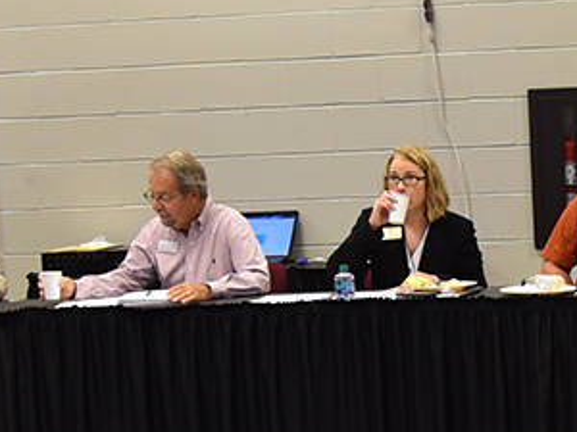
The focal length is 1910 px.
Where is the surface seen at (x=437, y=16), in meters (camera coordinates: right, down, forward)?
(0.59, -0.79, 7.53)

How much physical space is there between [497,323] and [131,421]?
3.77ft

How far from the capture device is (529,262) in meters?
7.56

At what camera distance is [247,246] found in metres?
6.23

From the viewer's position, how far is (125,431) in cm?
573

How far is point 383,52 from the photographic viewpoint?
7612 mm

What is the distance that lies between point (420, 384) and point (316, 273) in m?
1.93

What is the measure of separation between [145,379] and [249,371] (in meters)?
0.32

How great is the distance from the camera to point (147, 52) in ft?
25.9

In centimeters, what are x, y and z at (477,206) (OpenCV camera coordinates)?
(76, -4, 759)

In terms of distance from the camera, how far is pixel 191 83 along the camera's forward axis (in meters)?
7.85

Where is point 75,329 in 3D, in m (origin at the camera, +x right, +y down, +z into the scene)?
(-0.63, 0.34, 5.73)

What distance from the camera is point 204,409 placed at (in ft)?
18.6

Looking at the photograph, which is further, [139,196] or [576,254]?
[139,196]

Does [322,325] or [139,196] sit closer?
[322,325]

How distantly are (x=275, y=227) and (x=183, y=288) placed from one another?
76.5 inches

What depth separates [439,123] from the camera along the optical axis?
24.9 feet

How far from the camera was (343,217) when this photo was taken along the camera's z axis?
7.74 meters

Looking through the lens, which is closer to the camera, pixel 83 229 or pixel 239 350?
pixel 239 350

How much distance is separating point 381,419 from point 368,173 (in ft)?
7.52

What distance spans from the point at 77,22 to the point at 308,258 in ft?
4.47
